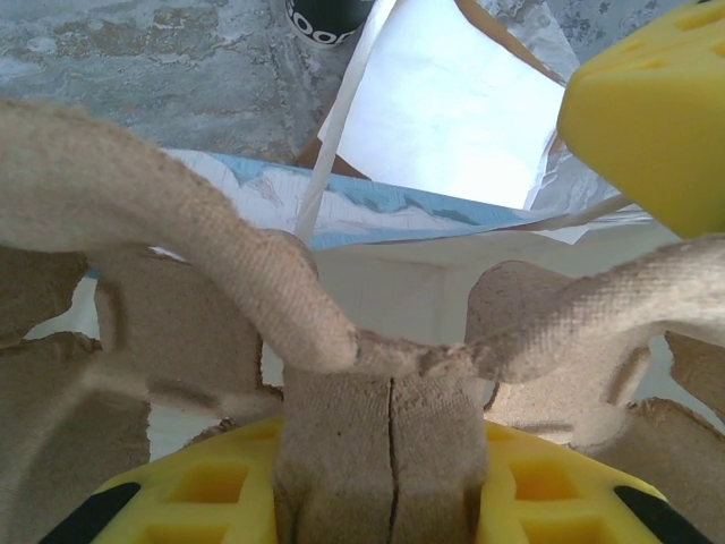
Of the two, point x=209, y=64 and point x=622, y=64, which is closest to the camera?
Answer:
point x=622, y=64
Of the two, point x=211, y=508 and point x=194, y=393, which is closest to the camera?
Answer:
point x=211, y=508
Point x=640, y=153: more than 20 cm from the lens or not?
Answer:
nope
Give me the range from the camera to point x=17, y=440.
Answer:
7.8 cm
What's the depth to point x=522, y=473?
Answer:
7.0 cm
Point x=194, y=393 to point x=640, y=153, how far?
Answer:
9.8 cm
